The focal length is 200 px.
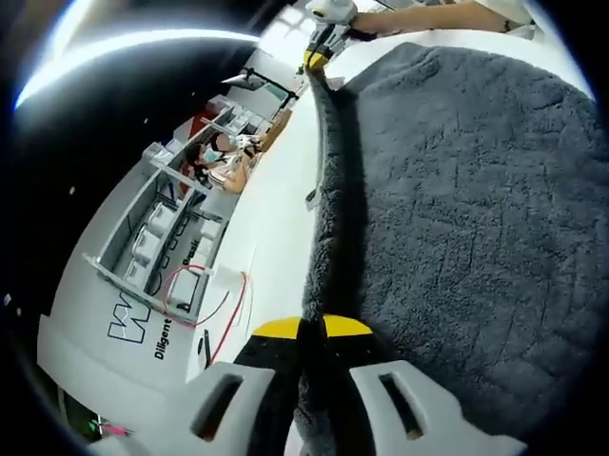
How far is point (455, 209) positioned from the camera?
0.303ft

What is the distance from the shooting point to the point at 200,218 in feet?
8.910

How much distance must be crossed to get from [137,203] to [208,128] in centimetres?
198.9

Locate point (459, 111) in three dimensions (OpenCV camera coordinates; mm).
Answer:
(122, -94, 107)

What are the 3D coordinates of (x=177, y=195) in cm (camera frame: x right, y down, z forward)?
(-196.2, -48.5, 252.6)

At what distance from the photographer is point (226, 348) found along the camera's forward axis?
291mm

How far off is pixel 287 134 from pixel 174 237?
2.345m

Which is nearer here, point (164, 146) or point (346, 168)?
point (346, 168)

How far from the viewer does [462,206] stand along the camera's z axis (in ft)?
0.289

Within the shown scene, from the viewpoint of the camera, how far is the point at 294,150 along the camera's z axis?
1.712ft

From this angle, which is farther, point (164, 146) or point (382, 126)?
point (164, 146)

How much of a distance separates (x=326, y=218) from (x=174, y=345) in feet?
8.324

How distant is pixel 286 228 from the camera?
29.8 cm

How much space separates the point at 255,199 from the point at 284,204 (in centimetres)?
34.1

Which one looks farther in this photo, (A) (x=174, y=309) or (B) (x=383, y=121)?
(A) (x=174, y=309)

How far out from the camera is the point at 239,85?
4.940ft

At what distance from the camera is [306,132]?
51.4 cm

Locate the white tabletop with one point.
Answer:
(271, 204)
